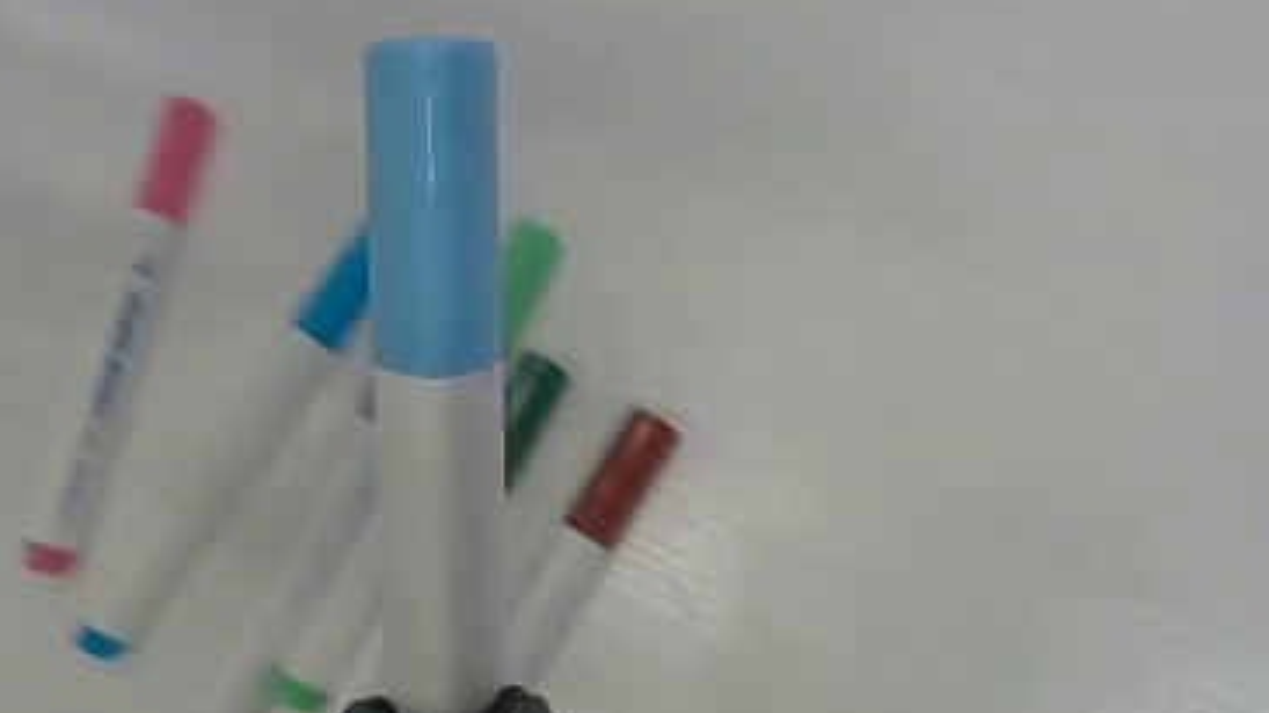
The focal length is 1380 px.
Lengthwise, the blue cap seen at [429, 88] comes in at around 28 millimeters.
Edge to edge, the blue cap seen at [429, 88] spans 11 millimeters.
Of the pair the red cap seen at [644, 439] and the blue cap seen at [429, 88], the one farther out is the red cap.
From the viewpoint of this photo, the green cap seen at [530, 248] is 313 millimeters away.
